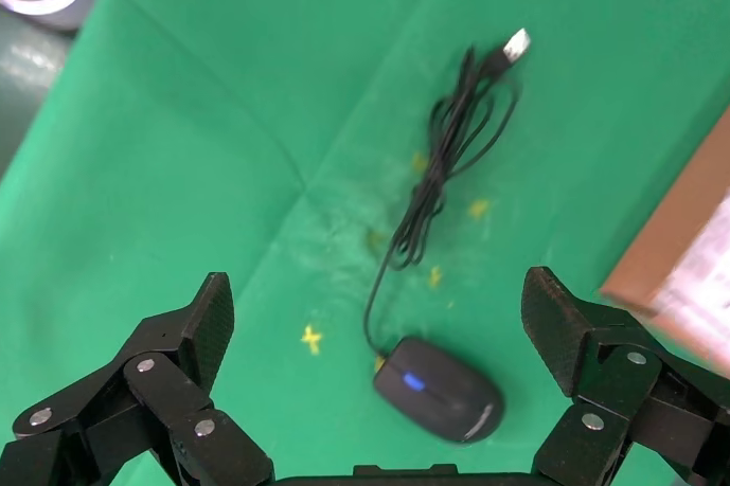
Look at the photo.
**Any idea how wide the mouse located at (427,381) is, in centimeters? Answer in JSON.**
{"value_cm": 6}

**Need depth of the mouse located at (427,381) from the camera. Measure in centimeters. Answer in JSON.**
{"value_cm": 34}

